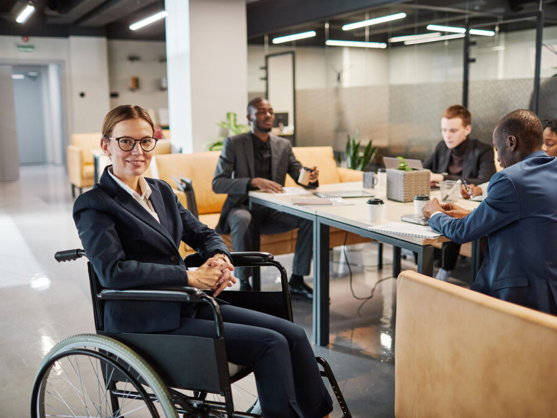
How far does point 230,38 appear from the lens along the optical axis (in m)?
6.26

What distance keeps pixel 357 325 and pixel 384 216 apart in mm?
880

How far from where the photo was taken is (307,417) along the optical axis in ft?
5.74

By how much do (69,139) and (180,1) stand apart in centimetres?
722

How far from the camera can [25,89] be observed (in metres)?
14.8

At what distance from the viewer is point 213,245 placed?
6.85ft

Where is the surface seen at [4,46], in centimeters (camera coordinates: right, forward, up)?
(-575, 1147, 342)

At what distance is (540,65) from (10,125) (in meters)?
10.4

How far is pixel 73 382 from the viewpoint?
106 inches

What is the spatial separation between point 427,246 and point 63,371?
1898 millimetres

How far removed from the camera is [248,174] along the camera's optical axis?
3.86 m

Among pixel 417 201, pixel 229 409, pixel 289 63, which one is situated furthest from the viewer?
pixel 289 63

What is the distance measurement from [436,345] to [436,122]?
4.52 metres

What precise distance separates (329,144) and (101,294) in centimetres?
617

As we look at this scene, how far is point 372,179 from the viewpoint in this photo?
3.72 m

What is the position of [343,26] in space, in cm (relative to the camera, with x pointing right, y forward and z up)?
(85, 702, 239)

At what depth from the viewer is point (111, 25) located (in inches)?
487

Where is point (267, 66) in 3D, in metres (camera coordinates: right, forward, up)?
(-0.17, 8.63, 2.28)

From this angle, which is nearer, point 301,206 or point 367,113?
point 301,206

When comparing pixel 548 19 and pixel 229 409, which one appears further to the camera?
pixel 548 19

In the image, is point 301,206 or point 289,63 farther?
point 289,63

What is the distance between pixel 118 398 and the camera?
256cm

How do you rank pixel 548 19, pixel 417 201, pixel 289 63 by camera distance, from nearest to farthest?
pixel 417 201, pixel 548 19, pixel 289 63
